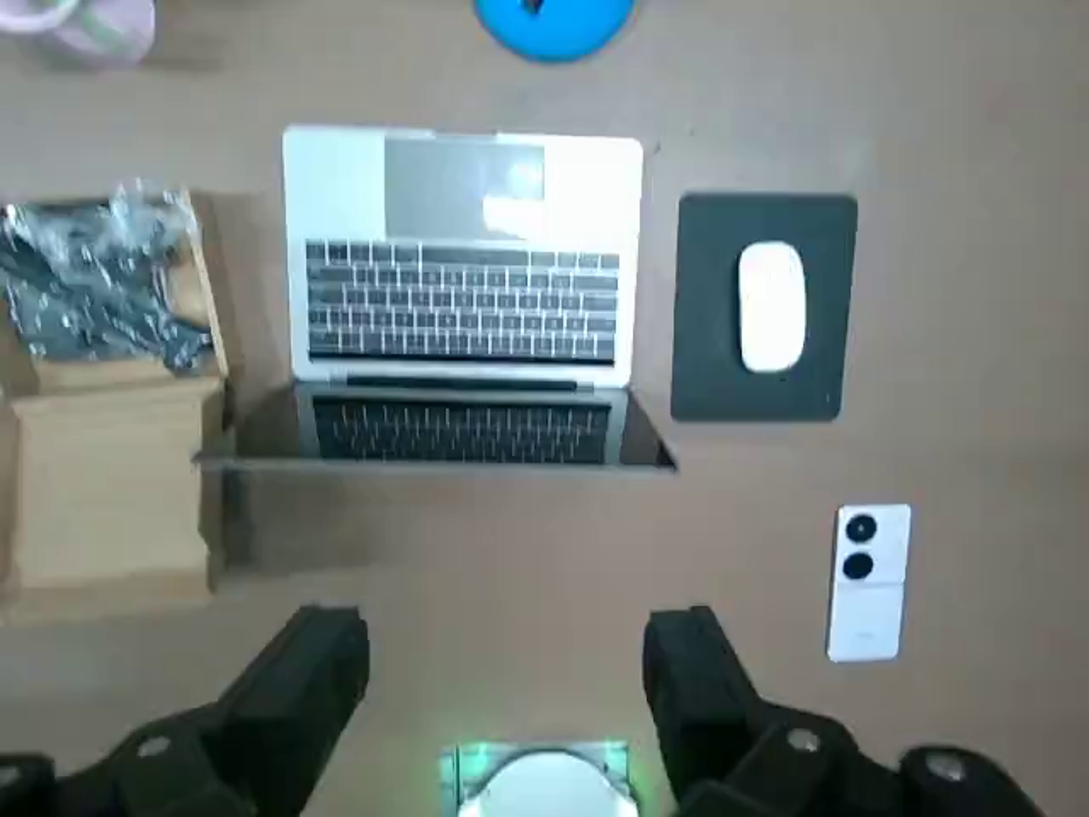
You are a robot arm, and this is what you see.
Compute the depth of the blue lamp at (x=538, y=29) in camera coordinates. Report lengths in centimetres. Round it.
Approximately 54 centimetres.
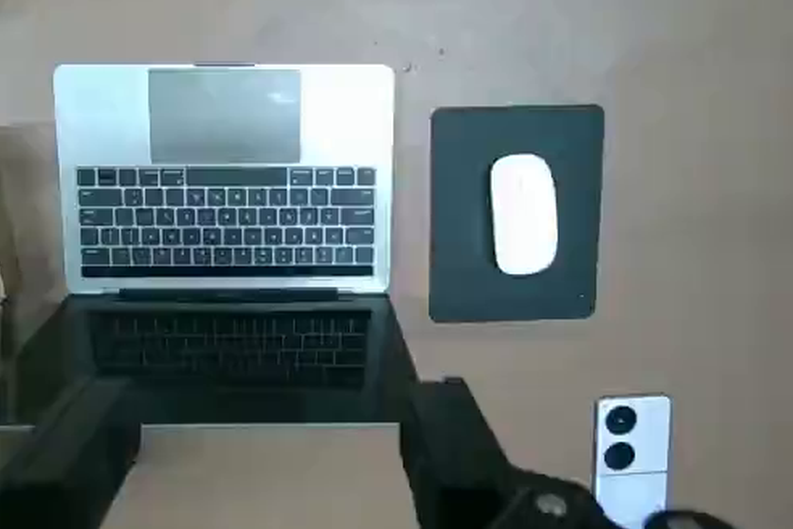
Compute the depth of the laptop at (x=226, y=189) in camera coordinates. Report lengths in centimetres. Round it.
Approximately 58 centimetres.
